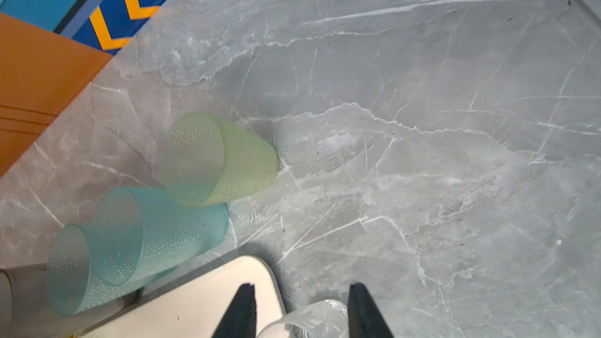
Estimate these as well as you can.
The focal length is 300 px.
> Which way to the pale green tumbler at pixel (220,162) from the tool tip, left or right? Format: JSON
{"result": "left"}
